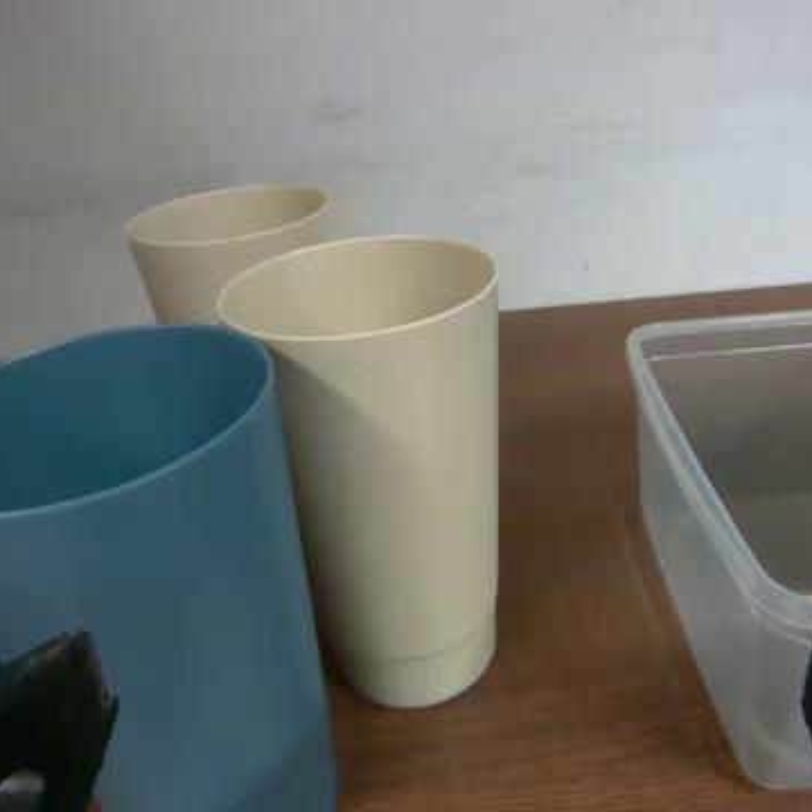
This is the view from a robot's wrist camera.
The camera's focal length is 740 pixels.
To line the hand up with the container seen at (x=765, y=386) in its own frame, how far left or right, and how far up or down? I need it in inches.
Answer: Right by 5.8 inches and down by 3.0 inches
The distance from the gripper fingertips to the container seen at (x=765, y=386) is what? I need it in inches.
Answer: 12.1 inches
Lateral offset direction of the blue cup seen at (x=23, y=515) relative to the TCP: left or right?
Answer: Left
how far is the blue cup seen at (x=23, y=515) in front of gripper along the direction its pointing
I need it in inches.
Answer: 2.3 inches
